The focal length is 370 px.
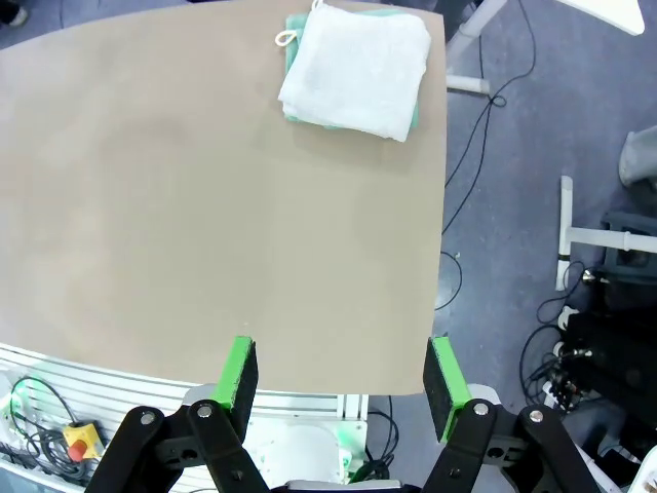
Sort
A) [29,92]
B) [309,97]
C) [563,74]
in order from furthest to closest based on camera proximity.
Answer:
[563,74] → [29,92] → [309,97]

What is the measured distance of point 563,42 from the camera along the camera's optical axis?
1.33m

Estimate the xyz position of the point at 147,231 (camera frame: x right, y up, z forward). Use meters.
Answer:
(-0.269, 0.034, 0.505)

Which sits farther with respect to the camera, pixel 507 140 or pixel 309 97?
pixel 507 140

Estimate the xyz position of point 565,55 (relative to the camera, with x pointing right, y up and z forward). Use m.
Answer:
(1.121, 0.946, 1.337)

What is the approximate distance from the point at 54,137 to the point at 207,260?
1.171ft

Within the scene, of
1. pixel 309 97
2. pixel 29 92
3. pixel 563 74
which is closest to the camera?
pixel 309 97

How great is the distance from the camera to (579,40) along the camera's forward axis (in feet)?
4.36

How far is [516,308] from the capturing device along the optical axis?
1.46 meters

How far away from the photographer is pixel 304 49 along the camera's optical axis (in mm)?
436

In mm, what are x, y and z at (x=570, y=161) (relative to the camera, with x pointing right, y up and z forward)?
(1079, 416, 1391)

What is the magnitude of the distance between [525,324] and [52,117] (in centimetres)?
174.2

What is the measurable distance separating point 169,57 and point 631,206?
199.9 centimetres

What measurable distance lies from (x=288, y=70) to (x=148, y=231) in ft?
1.01

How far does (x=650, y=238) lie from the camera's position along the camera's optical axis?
33.80 inches

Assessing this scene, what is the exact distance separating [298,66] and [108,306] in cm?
45.4

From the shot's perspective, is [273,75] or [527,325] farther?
[527,325]

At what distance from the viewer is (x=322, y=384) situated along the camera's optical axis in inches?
21.00

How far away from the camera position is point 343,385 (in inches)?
21.04

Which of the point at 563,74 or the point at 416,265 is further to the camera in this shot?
the point at 563,74

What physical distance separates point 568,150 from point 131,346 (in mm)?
1742

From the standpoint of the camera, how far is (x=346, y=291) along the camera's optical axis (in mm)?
520

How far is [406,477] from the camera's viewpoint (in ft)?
5.05
